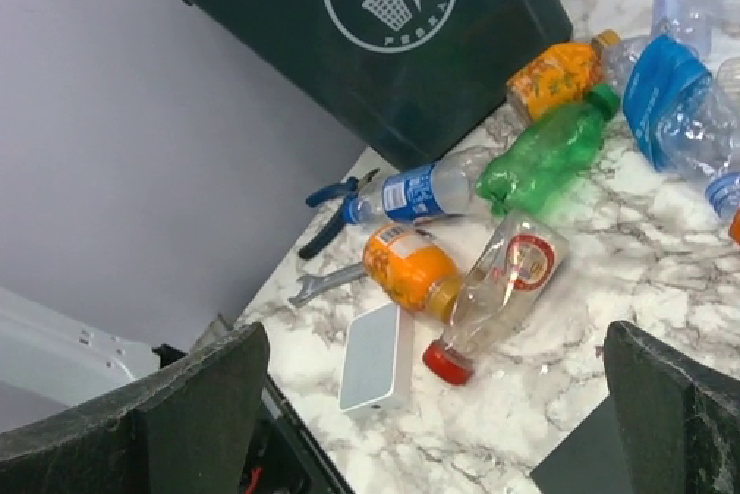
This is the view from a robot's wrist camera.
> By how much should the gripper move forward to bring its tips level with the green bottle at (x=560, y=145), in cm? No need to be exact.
About 31 centimeters.
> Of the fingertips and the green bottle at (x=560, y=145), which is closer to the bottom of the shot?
The fingertips.
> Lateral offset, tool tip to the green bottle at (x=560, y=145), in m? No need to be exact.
Right: 0.10 meters.
